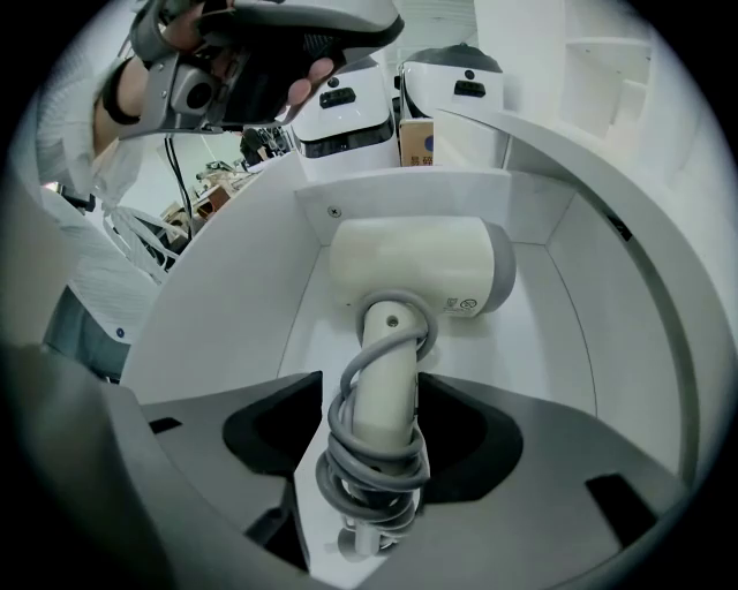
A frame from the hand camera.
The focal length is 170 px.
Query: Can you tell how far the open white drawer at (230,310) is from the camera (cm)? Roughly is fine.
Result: That's 10 centimetres.
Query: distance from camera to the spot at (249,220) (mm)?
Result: Depth: 112 millimetres.
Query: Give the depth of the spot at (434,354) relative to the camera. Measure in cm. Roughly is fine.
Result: Depth: 13 centimetres.
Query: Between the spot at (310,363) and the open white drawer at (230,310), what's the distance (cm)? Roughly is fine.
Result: They're about 8 centimetres apart.
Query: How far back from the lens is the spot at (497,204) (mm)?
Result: Around 138 millimetres.
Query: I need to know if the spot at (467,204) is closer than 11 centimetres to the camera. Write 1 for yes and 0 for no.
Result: 0
